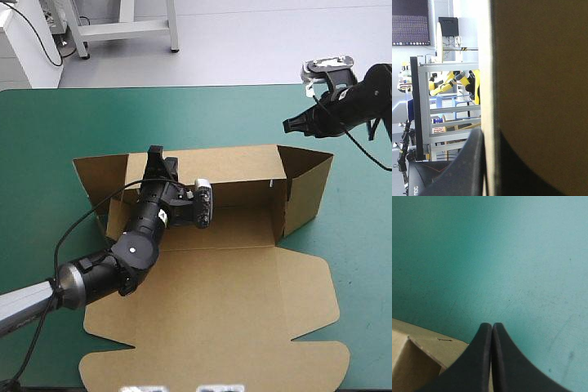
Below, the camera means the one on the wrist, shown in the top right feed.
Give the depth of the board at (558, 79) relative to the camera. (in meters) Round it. 0.1 meters
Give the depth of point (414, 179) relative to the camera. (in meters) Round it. 1.9 meters
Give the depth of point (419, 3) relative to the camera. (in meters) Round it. 5.0 meters
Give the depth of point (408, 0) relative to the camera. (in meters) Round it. 4.9 meters
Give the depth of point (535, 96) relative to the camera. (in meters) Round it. 0.1 meters
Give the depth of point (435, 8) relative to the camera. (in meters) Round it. 5.1 meters
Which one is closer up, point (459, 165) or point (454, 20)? point (459, 165)
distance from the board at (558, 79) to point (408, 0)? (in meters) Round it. 5.6 meters
